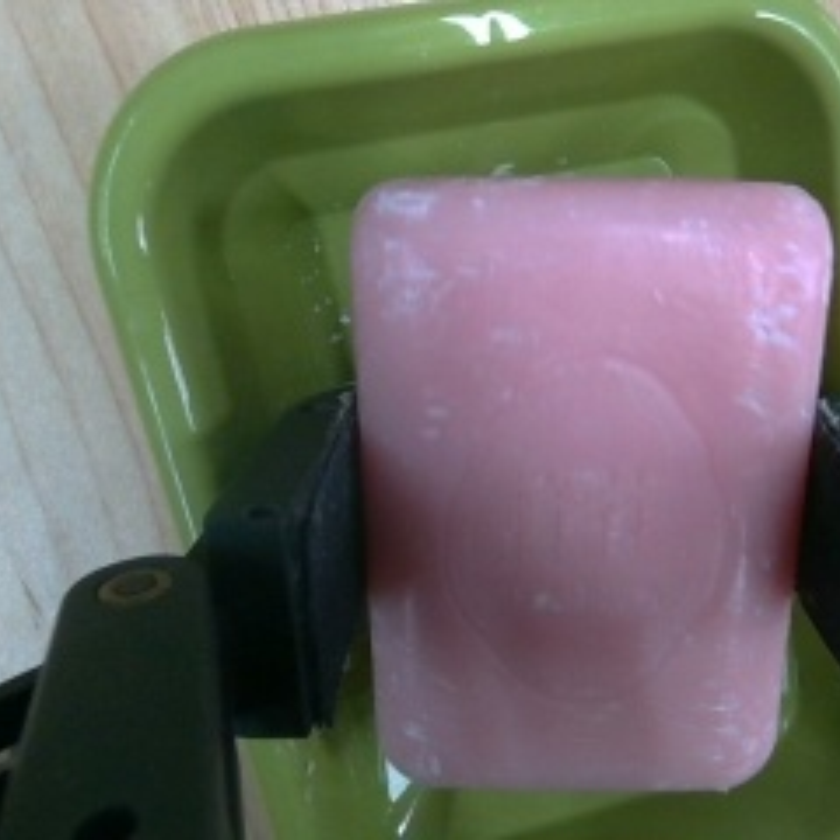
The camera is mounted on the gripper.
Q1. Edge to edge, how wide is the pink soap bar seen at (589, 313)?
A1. Around 4.4 cm

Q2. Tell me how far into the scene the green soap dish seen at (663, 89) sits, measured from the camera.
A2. Around 10.2 cm

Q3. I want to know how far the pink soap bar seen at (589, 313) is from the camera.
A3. Around 7.0 cm

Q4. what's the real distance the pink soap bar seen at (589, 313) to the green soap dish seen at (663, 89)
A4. Around 4.8 cm

